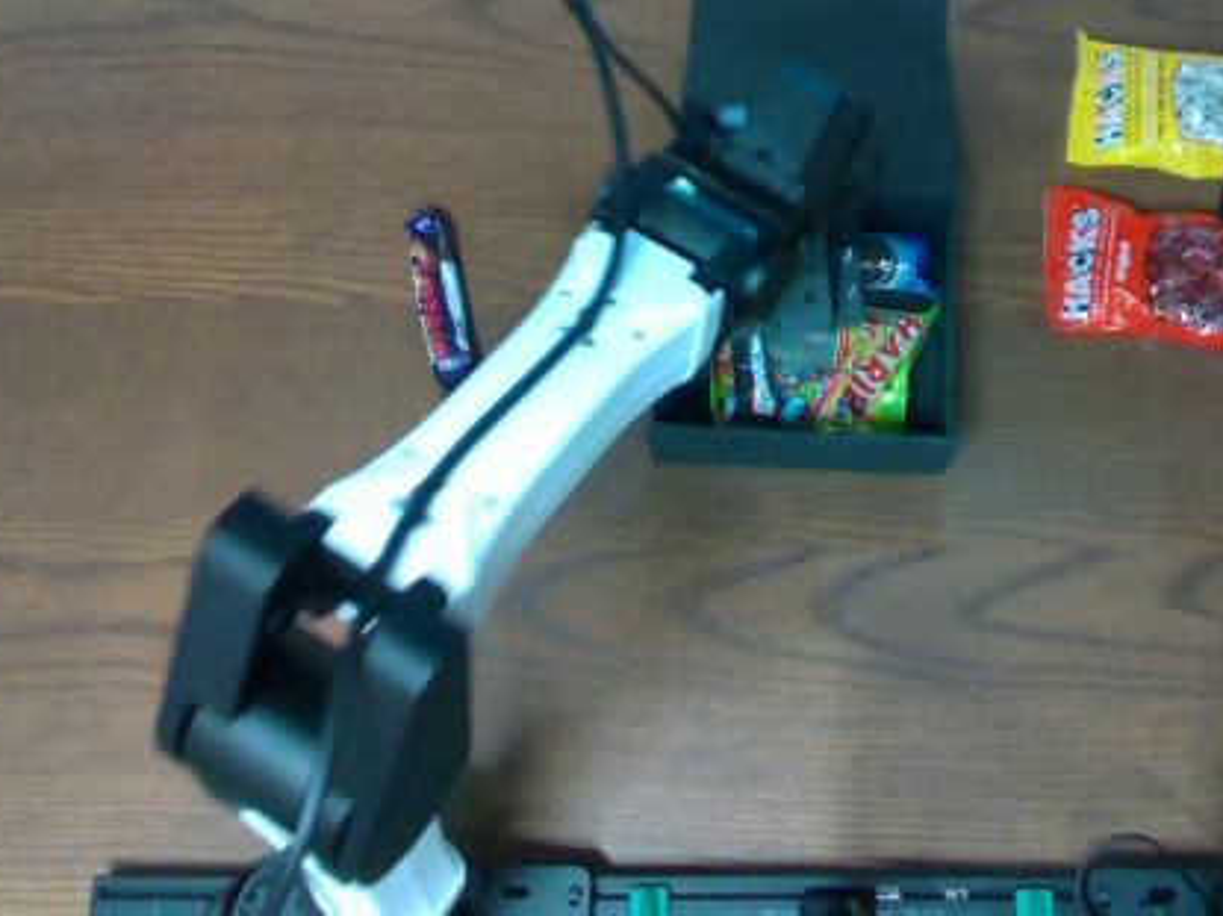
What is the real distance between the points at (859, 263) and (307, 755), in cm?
41.8
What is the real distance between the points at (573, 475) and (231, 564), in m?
0.13
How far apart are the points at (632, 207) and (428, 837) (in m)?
0.30
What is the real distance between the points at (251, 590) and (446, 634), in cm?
6.8
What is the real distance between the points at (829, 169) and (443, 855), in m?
0.38
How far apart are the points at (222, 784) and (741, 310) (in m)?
0.28
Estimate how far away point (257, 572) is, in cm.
43.2
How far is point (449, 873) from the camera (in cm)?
66.0
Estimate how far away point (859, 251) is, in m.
0.77
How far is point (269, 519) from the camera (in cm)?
43.7
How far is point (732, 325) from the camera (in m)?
0.59
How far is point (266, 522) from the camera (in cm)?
43.6
